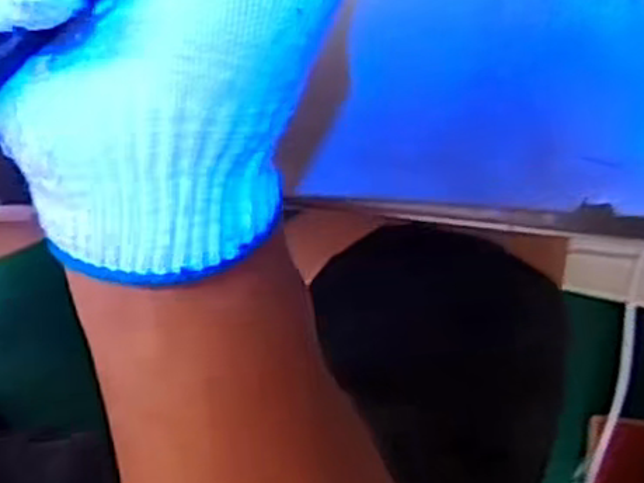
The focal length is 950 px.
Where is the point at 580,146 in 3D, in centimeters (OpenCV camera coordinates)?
(10.9, -4.0, 39.6)

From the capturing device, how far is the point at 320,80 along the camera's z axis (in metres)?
0.373

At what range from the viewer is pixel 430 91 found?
0.399 metres

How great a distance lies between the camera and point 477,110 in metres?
0.398

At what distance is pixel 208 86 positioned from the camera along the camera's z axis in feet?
0.732

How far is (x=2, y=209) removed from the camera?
28.7 cm

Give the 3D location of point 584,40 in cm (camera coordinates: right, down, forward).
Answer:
(11.0, -8.5, 39.0)

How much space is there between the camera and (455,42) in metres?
0.394

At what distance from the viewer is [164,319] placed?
27.2 cm

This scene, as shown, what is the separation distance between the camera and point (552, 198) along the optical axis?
398 millimetres

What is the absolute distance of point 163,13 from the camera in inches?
8.67
